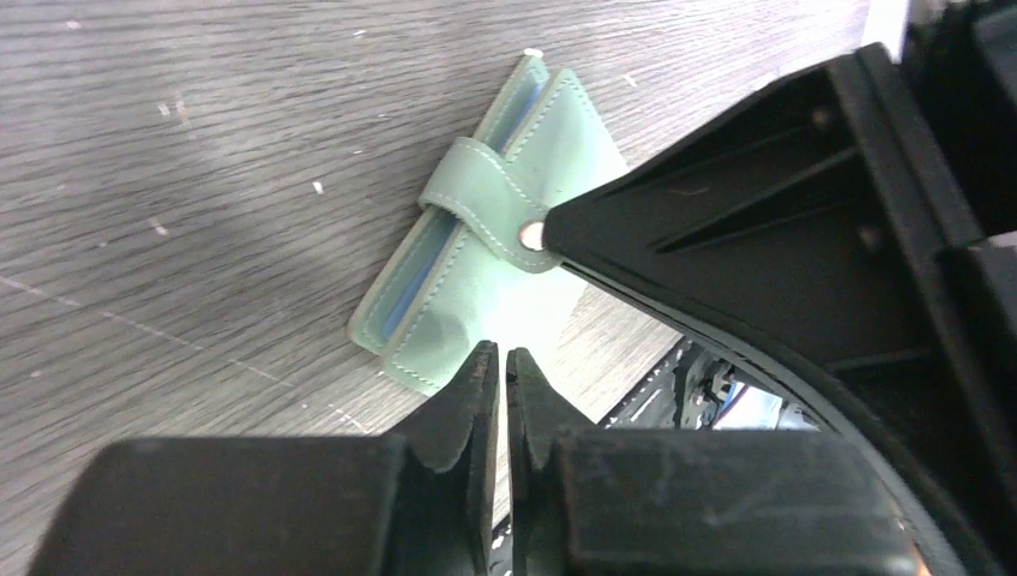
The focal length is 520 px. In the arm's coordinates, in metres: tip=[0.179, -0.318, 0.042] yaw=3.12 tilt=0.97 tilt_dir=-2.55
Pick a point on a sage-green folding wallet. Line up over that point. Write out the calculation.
Sage-green folding wallet: at (464, 291)
Spot straight below the gripper: (431, 325)
Offset right in the image ≈ -0.002 m
Offset up in the image ≈ 0.018 m
Image right, in the arm's axes = (cos(yaw), sin(yaw)) = (cos(3.12), sin(3.12)) = (-1.000, 0.022)
Image up, in the arm's axes = (-sin(yaw), cos(yaw)) = (-0.022, -1.000)
Move = offset right · image right + offset up · image up = -0.002 · (-1.000, 0.022) + 0.018 · (-0.022, -1.000) = (0.002, -0.018) m
Target = tip + move = (0.179, -0.318) + (0.002, -0.018) = (0.181, -0.336) m
Length of the move = √(0.002² + (-0.018)²) = 0.018 m
Lined up before the move (within 0.02 m)? 0.018 < 0.02, so yes
